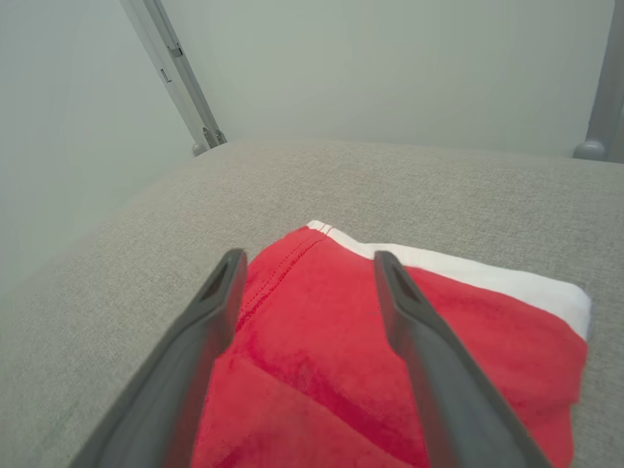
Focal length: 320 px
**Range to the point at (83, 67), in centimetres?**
72.4 cm.

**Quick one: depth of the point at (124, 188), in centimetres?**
85.2 cm.

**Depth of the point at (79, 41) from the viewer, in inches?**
27.9 in.

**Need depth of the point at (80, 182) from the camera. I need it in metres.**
0.767 m.

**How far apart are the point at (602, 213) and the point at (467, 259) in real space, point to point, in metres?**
0.100 m.

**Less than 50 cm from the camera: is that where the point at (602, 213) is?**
Yes.

